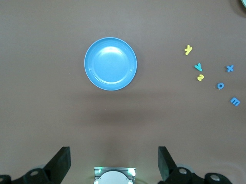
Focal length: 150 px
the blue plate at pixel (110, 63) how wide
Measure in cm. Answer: 19.7 cm.
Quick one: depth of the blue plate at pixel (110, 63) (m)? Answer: 0.573 m.
